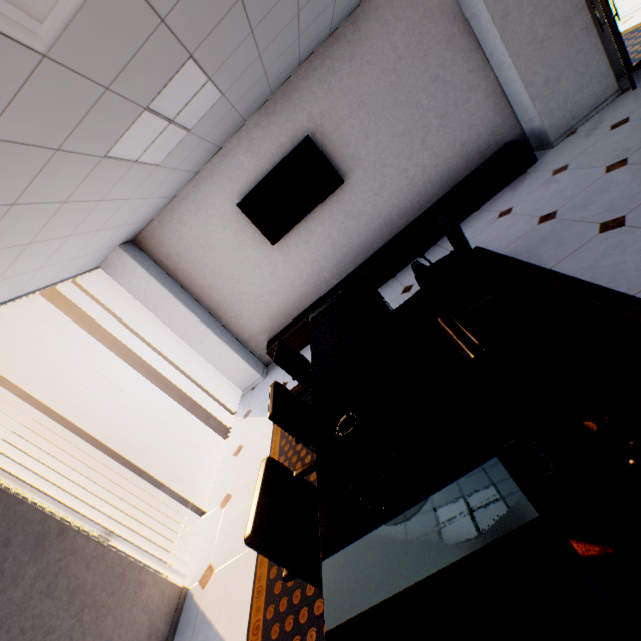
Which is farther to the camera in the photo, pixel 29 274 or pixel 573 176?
pixel 573 176

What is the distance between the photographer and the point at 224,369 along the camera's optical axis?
548 cm

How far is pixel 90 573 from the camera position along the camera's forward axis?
2430 millimetres

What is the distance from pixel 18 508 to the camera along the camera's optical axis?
2344 millimetres

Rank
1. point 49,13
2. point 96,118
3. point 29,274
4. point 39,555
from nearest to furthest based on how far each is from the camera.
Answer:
1. point 49,13
2. point 96,118
3. point 39,555
4. point 29,274

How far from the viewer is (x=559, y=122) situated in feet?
14.2

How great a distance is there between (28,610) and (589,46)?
7.73m

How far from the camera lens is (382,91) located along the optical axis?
4434mm

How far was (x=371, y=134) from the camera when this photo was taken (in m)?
4.62

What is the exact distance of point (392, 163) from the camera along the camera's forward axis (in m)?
4.78

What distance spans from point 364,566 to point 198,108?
12.1ft

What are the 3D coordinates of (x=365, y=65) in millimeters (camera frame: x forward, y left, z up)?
(4316, -600, 3433)

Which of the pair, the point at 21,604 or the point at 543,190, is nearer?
the point at 21,604

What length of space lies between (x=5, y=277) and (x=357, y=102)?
454cm

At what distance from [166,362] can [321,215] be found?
11.3 ft

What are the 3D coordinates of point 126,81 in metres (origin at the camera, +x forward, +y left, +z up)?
(1.98, 1.20, 1.48)

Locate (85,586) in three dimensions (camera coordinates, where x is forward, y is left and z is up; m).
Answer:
(2.36, 1.73, -1.96)

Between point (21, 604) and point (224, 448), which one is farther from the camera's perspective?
point (224, 448)

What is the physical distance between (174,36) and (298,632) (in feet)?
12.2

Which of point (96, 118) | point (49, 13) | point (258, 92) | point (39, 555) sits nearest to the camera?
point (49, 13)

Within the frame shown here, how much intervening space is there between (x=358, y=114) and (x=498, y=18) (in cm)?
190

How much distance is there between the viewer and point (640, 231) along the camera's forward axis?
7.78ft

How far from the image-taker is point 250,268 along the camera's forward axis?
207 inches
